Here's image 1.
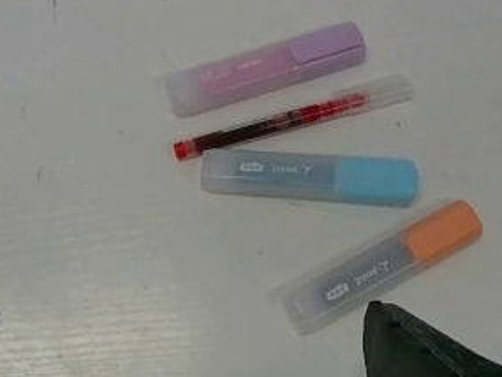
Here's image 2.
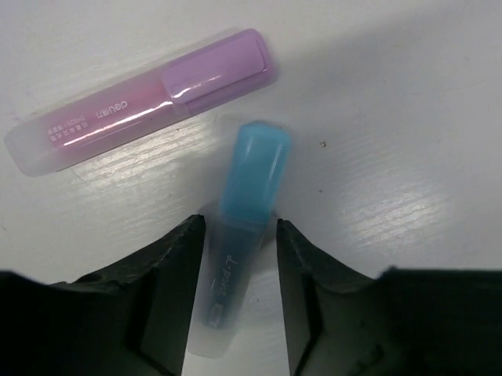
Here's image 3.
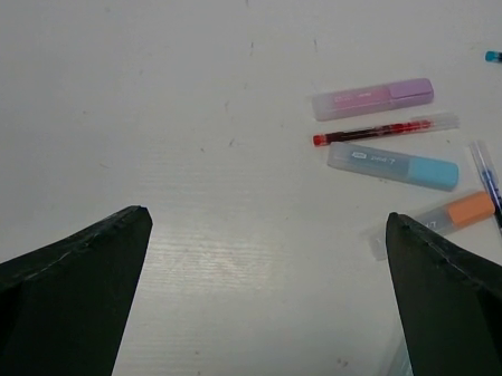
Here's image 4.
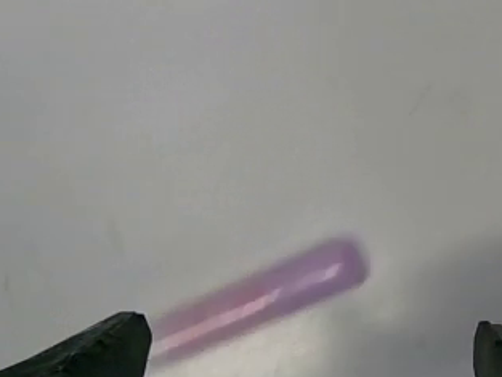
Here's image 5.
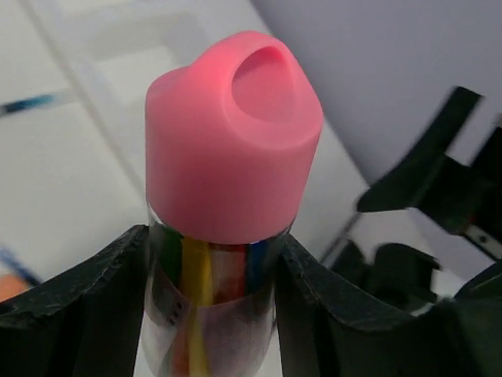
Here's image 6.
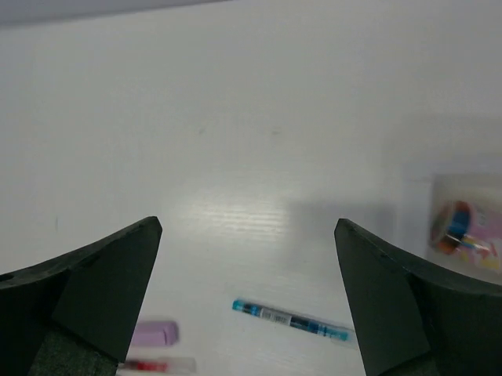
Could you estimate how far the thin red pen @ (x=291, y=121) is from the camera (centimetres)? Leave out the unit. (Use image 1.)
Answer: 39.5
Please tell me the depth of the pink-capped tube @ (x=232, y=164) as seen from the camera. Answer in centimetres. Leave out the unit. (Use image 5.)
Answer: 9.2
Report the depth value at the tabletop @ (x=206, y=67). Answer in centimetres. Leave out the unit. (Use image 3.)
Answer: 42.7
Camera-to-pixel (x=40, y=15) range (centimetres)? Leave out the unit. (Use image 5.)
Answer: 45.5
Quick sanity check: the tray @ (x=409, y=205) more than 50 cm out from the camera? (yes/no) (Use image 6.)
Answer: no
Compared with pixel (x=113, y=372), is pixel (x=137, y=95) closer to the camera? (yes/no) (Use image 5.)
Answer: no
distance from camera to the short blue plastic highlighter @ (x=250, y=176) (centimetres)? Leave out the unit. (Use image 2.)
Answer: 13.4
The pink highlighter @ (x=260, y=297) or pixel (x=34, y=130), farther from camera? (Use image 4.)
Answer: pixel (x=34, y=130)
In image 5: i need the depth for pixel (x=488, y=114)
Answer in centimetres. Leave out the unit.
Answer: 64.8
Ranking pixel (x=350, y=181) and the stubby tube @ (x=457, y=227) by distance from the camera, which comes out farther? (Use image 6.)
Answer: pixel (x=350, y=181)
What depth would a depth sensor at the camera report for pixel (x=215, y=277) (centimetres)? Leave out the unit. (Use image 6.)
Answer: 32.0
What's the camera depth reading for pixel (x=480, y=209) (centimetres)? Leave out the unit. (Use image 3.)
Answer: 36.9
